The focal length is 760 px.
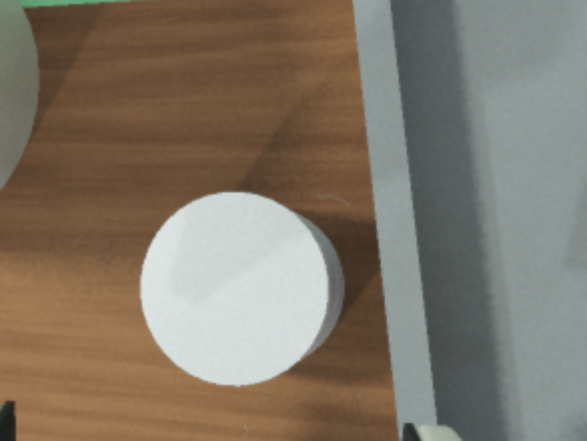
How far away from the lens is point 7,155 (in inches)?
7.16

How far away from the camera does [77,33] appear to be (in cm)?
18.8

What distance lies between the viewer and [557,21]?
167 millimetres

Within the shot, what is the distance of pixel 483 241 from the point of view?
16.6 cm

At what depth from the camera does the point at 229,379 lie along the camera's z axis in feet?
0.472

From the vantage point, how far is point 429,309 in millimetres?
167

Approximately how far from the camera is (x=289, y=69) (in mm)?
179

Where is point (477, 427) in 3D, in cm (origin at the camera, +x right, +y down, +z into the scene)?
(3.8, 4.3, 16.4)

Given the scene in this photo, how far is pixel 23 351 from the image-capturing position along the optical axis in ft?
0.605
